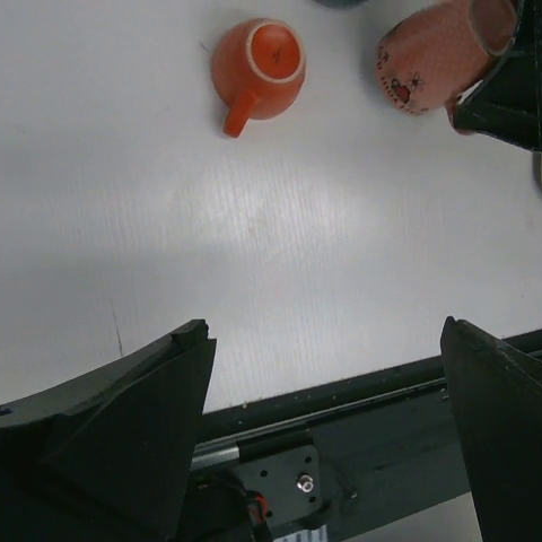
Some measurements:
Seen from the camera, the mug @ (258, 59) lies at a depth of 0.272 m.
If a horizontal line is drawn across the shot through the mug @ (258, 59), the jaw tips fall below it.
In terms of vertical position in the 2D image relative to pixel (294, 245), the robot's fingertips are further down.
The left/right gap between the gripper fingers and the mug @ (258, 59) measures 0.045 m left.
